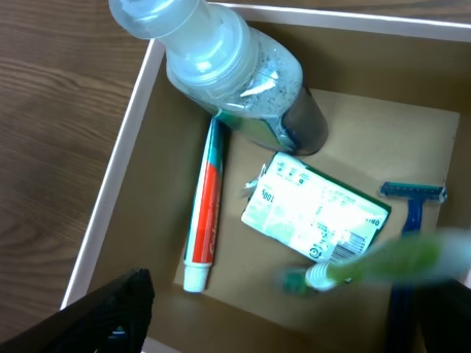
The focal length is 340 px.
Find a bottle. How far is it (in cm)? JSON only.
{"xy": [233, 69], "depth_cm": 15.2}
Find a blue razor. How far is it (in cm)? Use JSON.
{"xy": [418, 192], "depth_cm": 22.8}
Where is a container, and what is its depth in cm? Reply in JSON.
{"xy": [409, 84], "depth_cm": 21.7}
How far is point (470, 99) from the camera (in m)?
0.21
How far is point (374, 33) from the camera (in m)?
0.17
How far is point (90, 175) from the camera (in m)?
0.32
